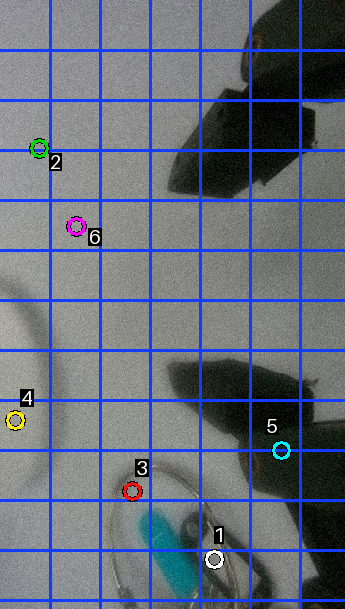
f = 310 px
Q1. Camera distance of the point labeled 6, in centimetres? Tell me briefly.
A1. Approximately 20.5cm.

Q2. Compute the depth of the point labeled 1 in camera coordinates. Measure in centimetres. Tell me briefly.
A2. Estimated at 15.0cm.

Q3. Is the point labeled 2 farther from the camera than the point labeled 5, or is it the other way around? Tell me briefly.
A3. the point labeled 2

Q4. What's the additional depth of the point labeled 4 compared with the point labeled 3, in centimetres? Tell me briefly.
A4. The point labeled 4 is farther by 4.0cm.

